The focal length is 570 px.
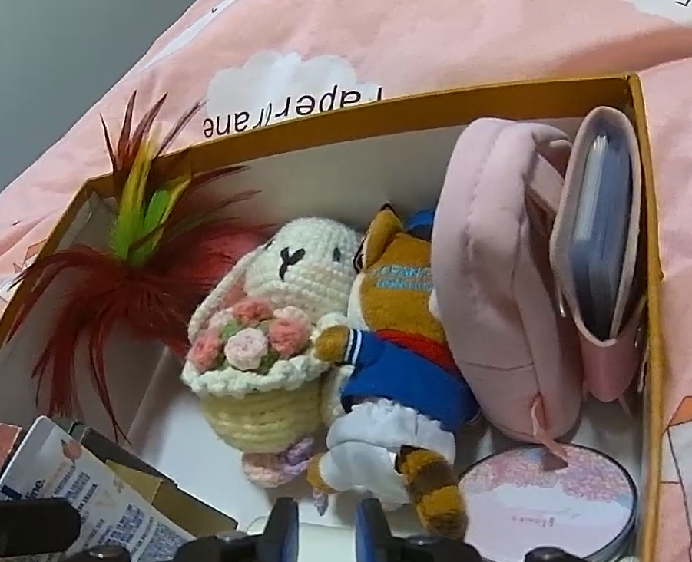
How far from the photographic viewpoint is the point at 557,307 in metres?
0.174

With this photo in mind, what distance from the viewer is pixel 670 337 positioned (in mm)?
207

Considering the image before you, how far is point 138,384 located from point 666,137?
0.330 meters

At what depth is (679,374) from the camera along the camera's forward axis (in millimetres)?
195

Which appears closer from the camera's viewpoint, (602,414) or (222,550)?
(222,550)

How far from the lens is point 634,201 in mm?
157

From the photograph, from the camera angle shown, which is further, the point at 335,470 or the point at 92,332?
the point at 92,332

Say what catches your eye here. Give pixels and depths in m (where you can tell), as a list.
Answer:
- thin printed card [86, 481]
- pink quilt [493, 13]: 0.336 m

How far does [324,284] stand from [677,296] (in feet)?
0.505

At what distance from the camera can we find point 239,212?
0.937ft

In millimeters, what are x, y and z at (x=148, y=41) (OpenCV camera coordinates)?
(-575, -736, 1548)

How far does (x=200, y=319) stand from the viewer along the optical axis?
272mm

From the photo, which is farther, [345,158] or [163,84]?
[163,84]

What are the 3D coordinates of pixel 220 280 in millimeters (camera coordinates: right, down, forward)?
(-62, -1, 282)

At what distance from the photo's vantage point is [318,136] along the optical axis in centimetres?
24.8

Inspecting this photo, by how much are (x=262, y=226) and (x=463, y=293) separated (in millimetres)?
143

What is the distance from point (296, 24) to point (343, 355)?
12.03 inches

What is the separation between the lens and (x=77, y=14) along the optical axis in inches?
53.13
